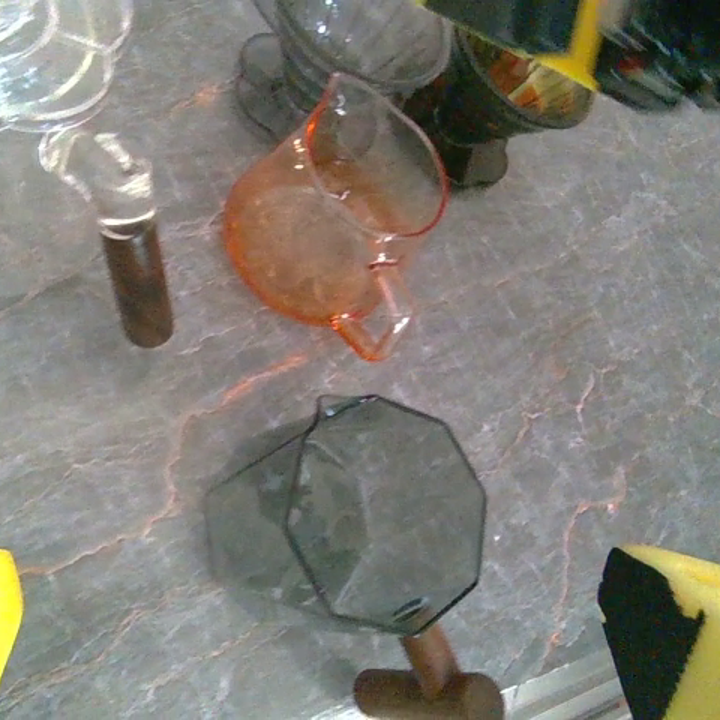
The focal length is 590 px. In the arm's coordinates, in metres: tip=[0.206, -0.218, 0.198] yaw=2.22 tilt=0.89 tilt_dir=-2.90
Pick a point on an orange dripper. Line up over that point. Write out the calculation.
Orange dripper: at (330, 225)
Spot straight below the gripper: (123, 576)
Error right in the image: about 0.062 m
Error up in the image: about 0.141 m
Image right, in the arm's axes = (cos(yaw), sin(yaw)) = (cos(2.22), sin(2.22)) = (-0.605, 0.797)
Image up, in the arm's axes = (-sin(yaw), cos(yaw)) = (-0.797, -0.605)
Move = error right * image right + error up * image up = 0.062 * (-0.605, 0.797) + 0.141 * (-0.797, -0.605) = (-0.150, -0.036) m
Goal = tip + move = (0.206, -0.218) + (-0.150, -0.036) = (0.056, -0.254) m
Distance to move = sqrt((-0.150)^2 + (-0.036)^2) = 0.154 m
Already lined up (within 0.02 m)? 0.154 >= 0.02, so no
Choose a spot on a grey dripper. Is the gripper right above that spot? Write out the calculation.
Grey dripper: at (375, 518)
Spot straight below the gripper: (123, 576)
Error right in the image: about 0.068 m
Error up in the image: about 0.019 m
Image right, in the arm's axes = (cos(yaw), sin(yaw)) = (cos(2.22), sin(2.22)) = (-0.605, 0.797)
Image up, in the arm's axes = (-sin(yaw), cos(yaw)) = (-0.797, -0.605)
Move = error right * image right + error up * image up = 0.068 * (-0.605, 0.797) + 0.019 * (-0.797, -0.605) = (-0.056, 0.043) m
Goal = tip + move = (0.206, -0.218) + (-0.056, 0.043) = (0.150, -0.175) m
Distance to move = sqrt((-0.056)^2 + 0.043^2) = 0.071 m
Lined up (within 0.02 m)? 0.071 >= 0.02, so no
